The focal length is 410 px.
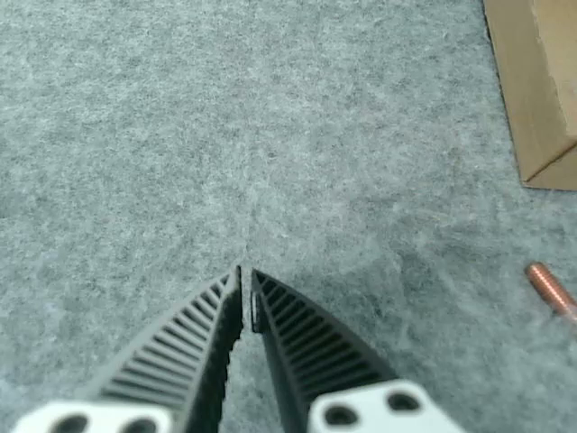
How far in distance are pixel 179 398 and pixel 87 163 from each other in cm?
14.8

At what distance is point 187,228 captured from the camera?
182 millimetres

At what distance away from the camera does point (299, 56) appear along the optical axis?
0.218 m

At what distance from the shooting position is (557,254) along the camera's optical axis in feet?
0.597

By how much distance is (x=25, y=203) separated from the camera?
187 millimetres

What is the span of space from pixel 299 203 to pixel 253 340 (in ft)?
0.209

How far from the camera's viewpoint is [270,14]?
22.8 cm

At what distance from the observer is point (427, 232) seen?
18.6cm

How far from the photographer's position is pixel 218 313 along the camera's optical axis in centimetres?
10.3

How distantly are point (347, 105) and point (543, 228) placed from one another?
10.8 centimetres

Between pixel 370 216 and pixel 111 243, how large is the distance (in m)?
0.117

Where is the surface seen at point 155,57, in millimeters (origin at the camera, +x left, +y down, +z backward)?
(70, -86, -216)

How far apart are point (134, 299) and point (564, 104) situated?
20.2 cm

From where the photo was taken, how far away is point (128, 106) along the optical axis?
20.5cm

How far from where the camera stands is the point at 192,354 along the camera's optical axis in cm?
9.0

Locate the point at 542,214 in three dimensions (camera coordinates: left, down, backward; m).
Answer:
(-0.118, -0.002, -0.189)

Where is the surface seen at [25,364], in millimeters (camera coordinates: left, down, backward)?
(106, 59, -165)

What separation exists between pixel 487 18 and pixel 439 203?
12.8 centimetres
